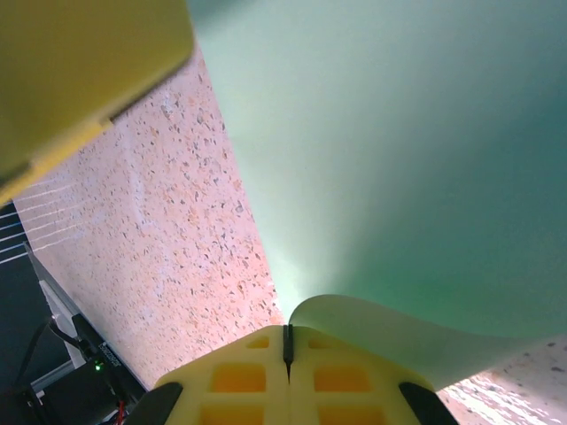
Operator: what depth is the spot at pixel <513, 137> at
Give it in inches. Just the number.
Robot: 2.5
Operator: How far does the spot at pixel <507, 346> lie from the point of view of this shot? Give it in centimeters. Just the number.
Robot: 7.8
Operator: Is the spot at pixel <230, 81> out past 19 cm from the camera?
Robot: no
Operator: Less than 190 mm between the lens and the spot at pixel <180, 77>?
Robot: yes
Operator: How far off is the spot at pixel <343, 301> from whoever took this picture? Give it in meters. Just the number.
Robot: 0.107
